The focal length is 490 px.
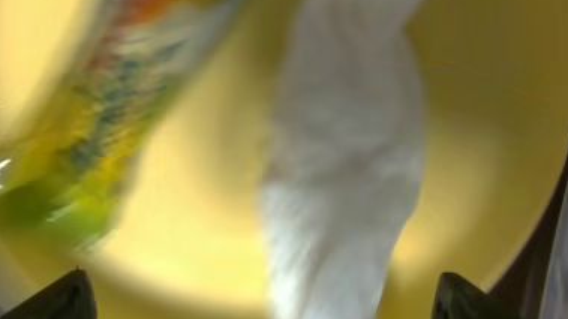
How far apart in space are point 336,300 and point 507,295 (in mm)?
65

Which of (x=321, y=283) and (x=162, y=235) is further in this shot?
(x=162, y=235)

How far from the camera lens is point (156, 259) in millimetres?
163

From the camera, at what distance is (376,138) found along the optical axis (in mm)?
145

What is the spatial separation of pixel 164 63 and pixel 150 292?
0.07 metres

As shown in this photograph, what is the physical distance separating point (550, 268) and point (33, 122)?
17.2cm

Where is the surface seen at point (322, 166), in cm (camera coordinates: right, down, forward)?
(1.1, 0.2, 14.4)

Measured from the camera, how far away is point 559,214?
161mm

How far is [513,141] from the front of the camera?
14.8cm

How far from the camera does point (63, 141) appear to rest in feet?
0.47

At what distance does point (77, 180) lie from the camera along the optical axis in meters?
0.15

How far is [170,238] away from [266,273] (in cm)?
3.4

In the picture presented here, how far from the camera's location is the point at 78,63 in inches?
5.87

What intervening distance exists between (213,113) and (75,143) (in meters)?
0.04

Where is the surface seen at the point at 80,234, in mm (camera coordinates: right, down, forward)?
(-65, 24, 152)

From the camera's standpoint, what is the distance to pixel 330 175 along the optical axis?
0.14m

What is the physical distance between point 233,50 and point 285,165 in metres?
0.04

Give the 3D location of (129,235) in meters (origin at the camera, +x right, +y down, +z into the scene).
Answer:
(-0.052, 0.026, 0.162)

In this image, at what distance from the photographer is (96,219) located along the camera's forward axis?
152 mm
